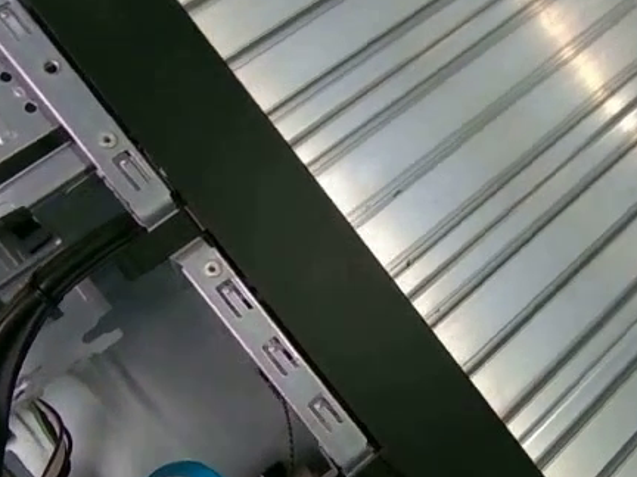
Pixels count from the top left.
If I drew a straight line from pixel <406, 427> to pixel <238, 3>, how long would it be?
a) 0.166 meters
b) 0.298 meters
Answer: b) 0.298 meters
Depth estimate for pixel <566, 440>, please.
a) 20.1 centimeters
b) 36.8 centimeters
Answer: b) 36.8 centimeters
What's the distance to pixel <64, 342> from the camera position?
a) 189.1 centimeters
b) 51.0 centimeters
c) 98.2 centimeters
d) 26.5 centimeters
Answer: d) 26.5 centimeters
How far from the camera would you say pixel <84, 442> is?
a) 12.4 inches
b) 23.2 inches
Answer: a) 12.4 inches
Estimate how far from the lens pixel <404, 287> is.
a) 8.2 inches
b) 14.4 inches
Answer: b) 14.4 inches
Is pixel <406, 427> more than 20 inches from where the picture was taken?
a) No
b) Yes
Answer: a) No
